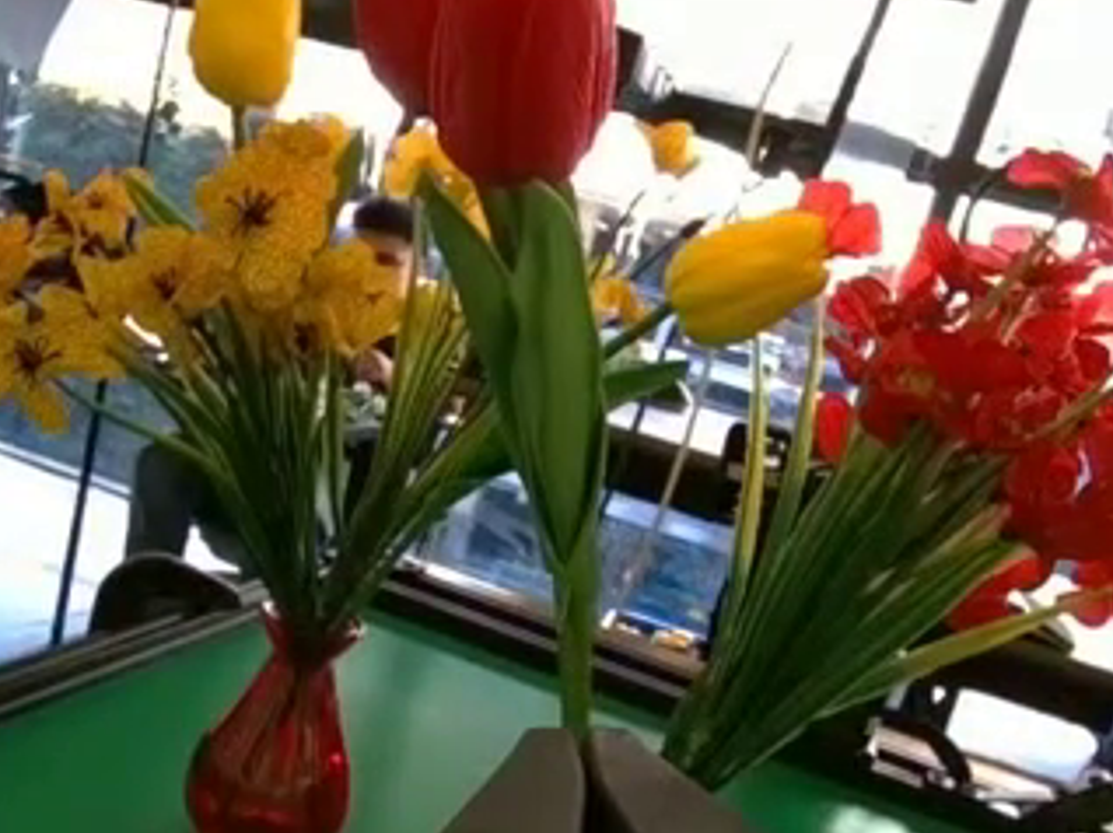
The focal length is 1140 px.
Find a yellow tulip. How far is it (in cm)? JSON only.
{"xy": [239, 54], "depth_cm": 33.8}
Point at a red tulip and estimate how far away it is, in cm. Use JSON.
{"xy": [526, 8], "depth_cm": 17.6}
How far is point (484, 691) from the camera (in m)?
0.719
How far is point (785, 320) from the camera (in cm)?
33.0
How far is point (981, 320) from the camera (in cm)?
27.2
